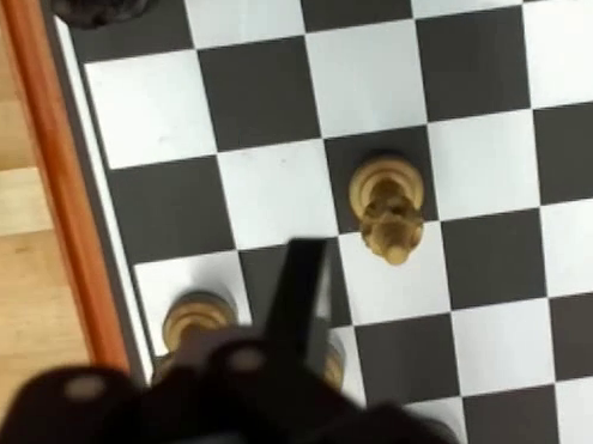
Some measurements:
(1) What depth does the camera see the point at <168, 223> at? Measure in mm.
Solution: 348 millimetres
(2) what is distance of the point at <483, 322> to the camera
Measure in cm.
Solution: 35.6 centimetres
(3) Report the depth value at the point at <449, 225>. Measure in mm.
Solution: 341 millimetres
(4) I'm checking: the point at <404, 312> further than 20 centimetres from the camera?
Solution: yes
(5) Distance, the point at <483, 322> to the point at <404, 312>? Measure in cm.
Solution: 3.3 centimetres
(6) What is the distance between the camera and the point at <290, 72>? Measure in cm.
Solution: 32.2 centimetres
